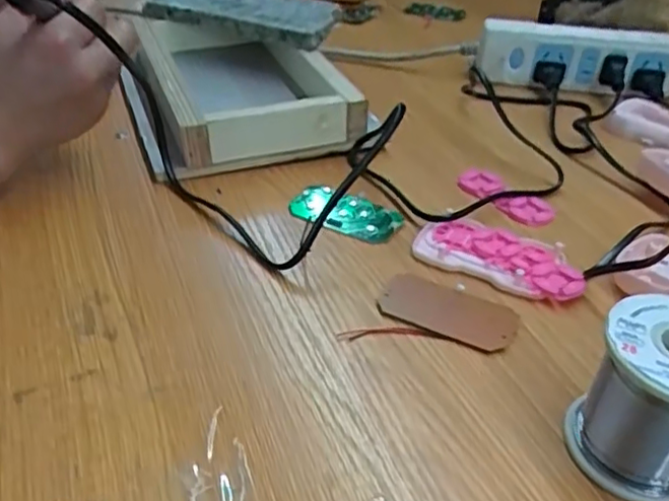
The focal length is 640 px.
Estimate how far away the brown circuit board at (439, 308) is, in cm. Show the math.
Opposite edges: (383, 291), (514, 335)
Real span ~ 7.7 cm
Span in pixels = sqrt((514 - 383)**2 + (335 - 291)**2) = 138 px
Distance from the camera = focal length * real span / span in pixels = 640 * 7.7 / 138 = 35.7 cm
